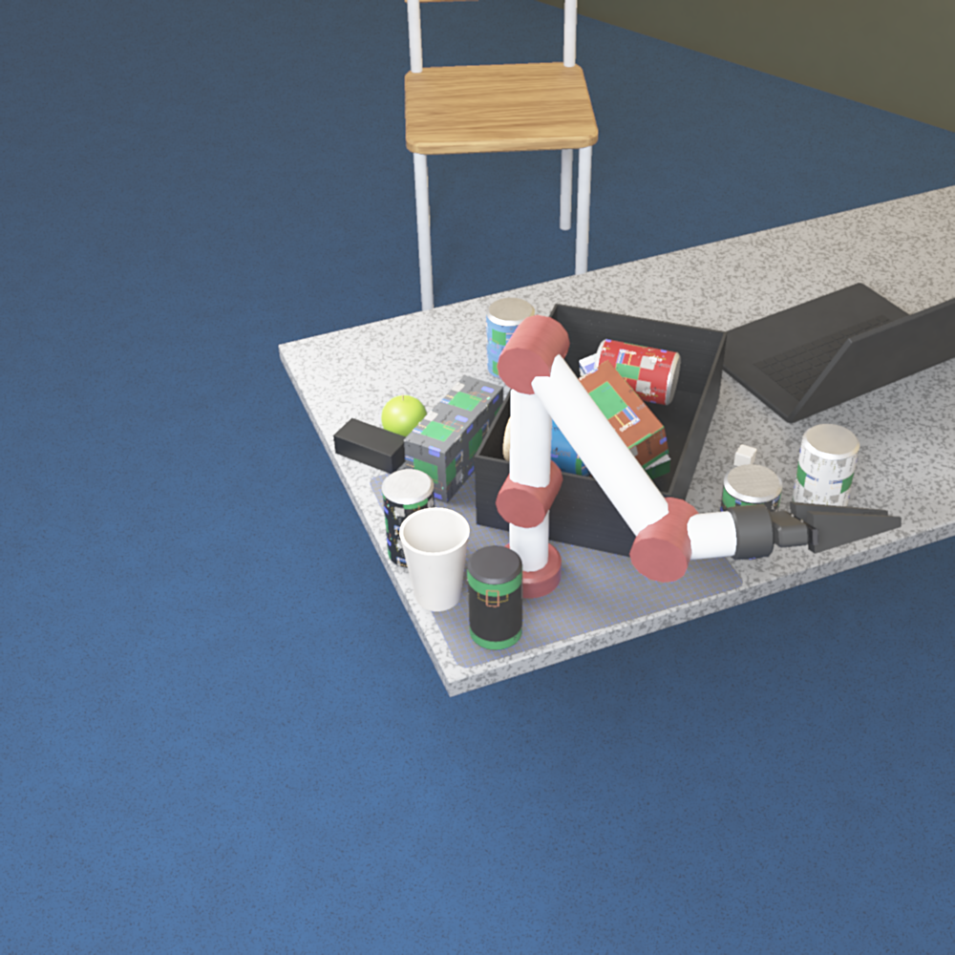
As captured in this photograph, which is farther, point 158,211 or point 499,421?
point 158,211

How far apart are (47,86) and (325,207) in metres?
1.29

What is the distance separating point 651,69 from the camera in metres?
4.42

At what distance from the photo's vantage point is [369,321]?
3.33 metres

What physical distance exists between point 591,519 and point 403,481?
25.1 centimetres

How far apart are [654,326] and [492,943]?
95.9 centimetres

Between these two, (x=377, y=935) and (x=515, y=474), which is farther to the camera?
(x=377, y=935)

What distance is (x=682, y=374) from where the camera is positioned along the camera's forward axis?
203.0cm

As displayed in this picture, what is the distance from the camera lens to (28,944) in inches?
80.75

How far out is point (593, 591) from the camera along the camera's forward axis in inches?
68.17

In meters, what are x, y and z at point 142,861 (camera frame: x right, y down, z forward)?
(-0.536, 0.616, 2.158)

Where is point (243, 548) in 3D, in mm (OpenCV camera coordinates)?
(-472, 143, 2710)

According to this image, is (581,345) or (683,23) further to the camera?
(683,23)

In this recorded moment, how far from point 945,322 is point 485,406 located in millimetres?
669

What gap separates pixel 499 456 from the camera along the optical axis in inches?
73.50

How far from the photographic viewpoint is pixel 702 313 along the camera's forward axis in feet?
7.26

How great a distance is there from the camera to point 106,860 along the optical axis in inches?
85.05
